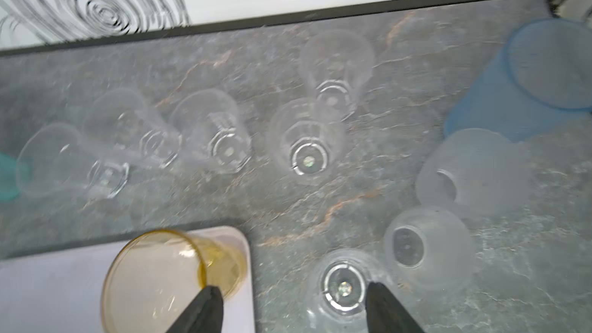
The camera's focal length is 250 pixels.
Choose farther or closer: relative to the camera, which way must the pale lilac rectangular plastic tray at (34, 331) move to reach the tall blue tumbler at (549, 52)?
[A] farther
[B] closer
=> B
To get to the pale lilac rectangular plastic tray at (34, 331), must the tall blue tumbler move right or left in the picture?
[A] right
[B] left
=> B
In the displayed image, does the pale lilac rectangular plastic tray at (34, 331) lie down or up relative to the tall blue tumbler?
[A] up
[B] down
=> B
